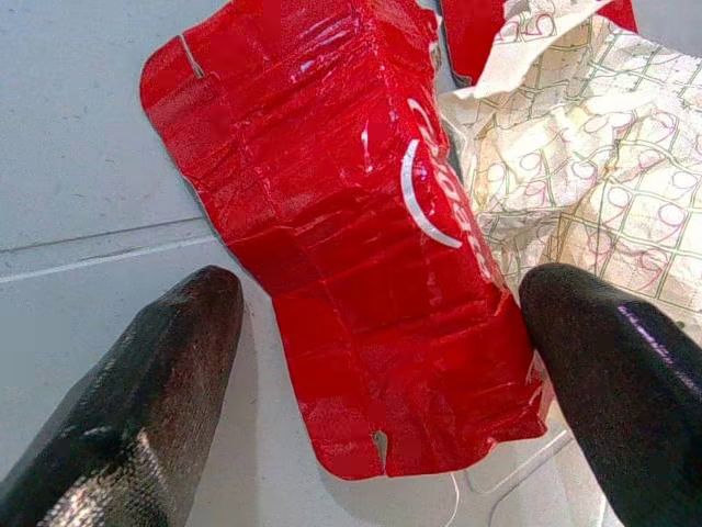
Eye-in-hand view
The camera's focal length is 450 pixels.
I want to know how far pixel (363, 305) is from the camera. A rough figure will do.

9 cm

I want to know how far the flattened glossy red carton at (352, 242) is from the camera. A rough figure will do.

9 cm

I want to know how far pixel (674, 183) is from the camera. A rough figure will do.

11 cm

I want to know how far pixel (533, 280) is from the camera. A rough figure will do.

10 cm

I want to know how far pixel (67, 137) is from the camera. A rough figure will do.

10 cm

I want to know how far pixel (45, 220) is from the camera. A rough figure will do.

9 cm

